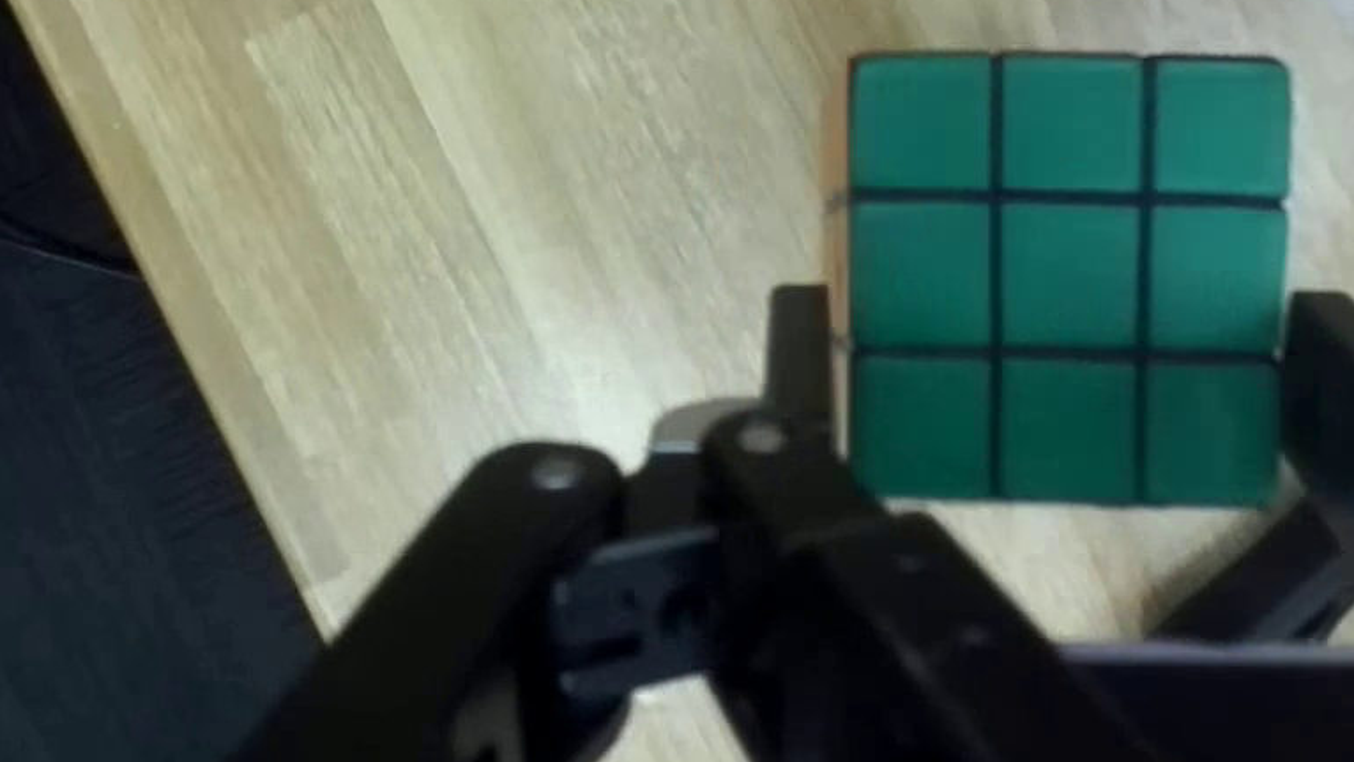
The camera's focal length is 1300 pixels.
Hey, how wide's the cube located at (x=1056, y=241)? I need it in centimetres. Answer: 6
